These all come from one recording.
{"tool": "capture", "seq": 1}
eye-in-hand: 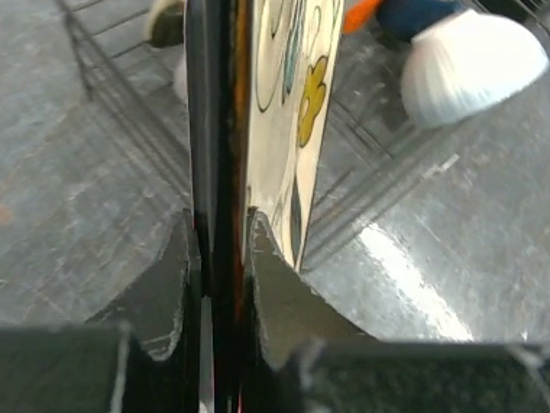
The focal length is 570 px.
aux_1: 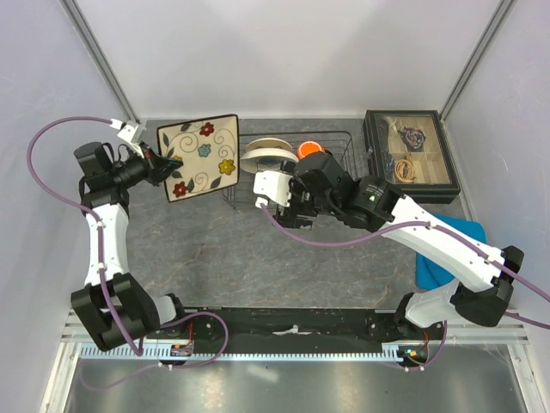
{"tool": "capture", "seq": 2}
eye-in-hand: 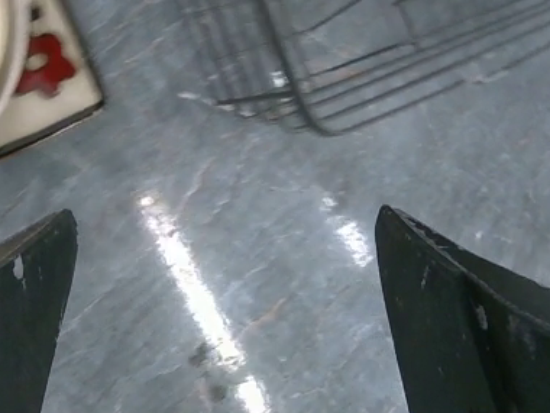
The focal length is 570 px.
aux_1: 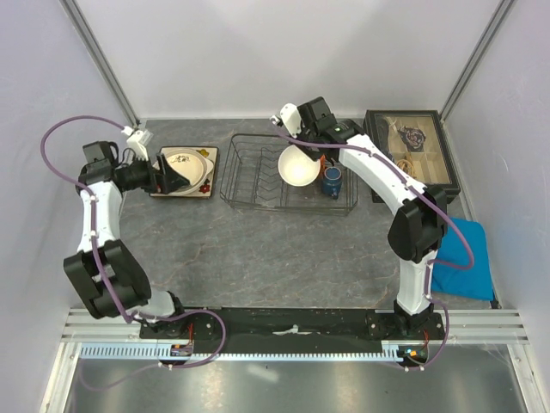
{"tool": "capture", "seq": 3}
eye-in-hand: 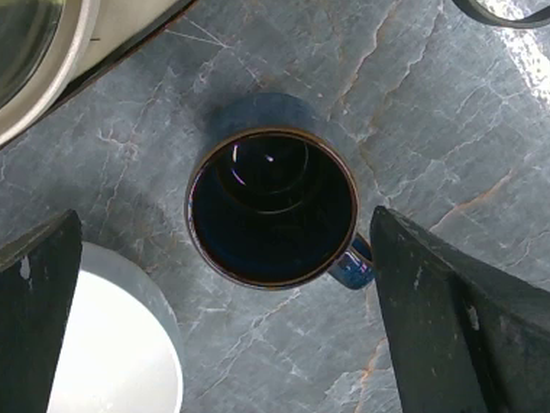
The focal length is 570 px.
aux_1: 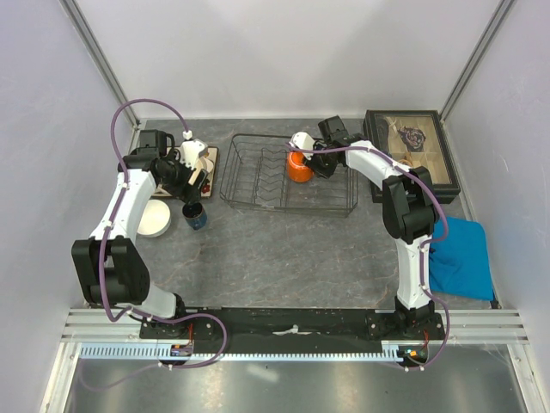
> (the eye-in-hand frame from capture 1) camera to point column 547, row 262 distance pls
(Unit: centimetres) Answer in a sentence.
The depth is 52.8 centimetres.
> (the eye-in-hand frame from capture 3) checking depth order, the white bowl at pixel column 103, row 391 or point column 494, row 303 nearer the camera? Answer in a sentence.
Point column 494, row 303 is closest.
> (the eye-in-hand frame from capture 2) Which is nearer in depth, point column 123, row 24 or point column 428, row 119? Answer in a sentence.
The nearer one is point column 123, row 24.
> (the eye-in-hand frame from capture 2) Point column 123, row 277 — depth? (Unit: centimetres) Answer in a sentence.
Its depth is about 32.5 centimetres.
